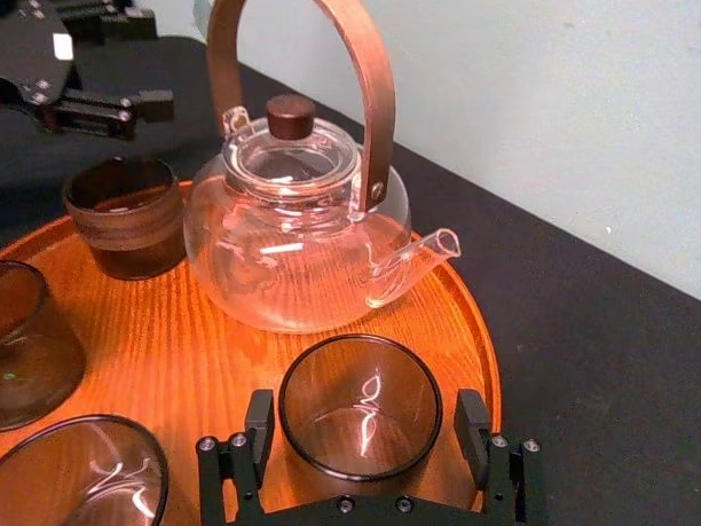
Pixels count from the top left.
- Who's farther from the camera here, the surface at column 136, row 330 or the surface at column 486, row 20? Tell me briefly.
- The surface at column 486, row 20.
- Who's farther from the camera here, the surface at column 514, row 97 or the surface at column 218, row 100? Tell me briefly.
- The surface at column 514, row 97.
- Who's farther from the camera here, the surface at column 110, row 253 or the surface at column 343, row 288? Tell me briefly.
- The surface at column 110, row 253.
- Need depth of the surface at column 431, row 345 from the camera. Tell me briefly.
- Looks like 27.6 cm.
